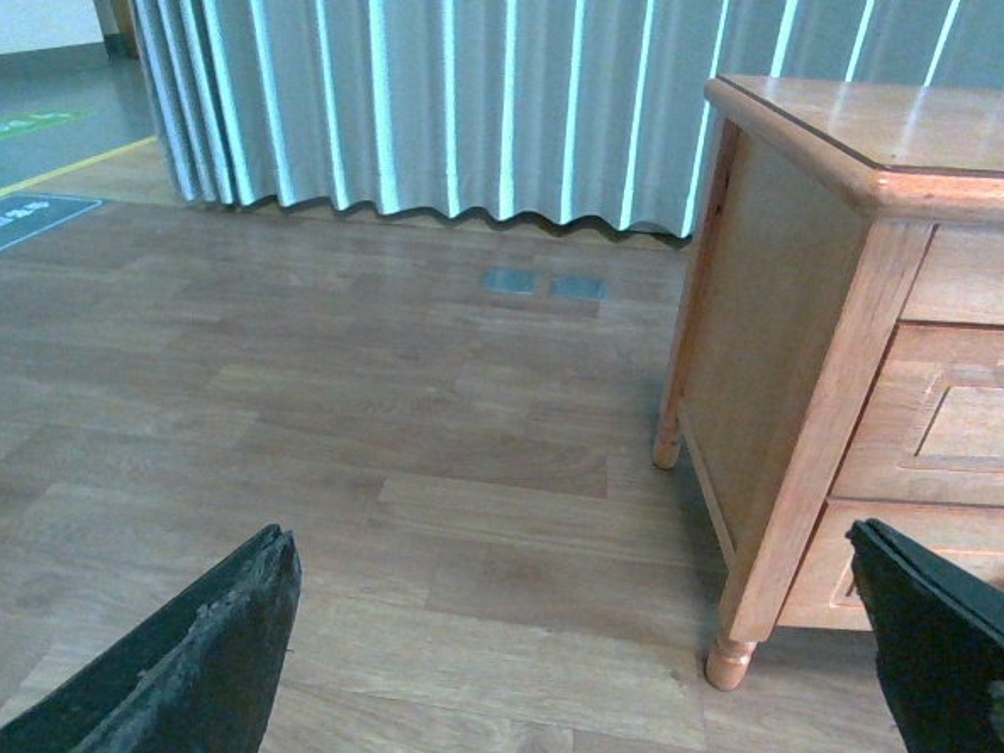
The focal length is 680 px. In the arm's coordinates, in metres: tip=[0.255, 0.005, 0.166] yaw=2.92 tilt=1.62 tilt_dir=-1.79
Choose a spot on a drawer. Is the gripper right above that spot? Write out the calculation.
Drawer: at (981, 275)
Spot straight below the gripper: below the picture
Offset right in the picture ≈ 0.280 m
Offset up in the picture ≈ 0.310 m
Picture right, in the arm's axes = (cos(yaw), sin(yaw)) = (cos(2.92), sin(2.92)) = (-0.976, 0.220)
Picture up, in the arm's axes = (-sin(yaw), cos(yaw)) = (-0.220, -0.976)
Move = offset right × picture right + offset up × picture up = 0.280 × (-0.976, 0.220) + 0.310 × (-0.220, -0.976) = (-0.341, -0.241) m
Goal = tip + move = (0.255, 0.005) + (-0.341, -0.241) = (-0.086, -0.236) m
Length of the move = √((-0.341)² + (-0.241)²) = 0.418 m
Lined up (within 0.02 m)? 0.418 ≥ 0.02, so no
